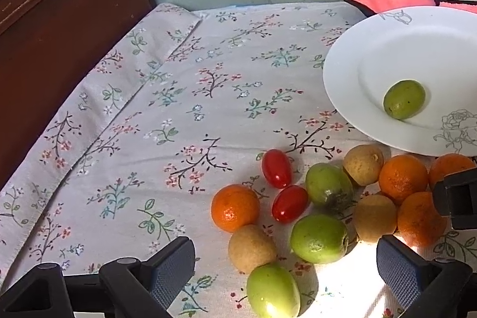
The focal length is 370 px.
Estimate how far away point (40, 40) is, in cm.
30.3
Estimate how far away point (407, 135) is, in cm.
25.6
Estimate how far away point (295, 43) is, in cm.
39.8
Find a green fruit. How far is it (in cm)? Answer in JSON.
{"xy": [271, 290], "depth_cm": 18.1}
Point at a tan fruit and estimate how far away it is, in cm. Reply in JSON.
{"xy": [251, 248], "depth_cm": 20.2}
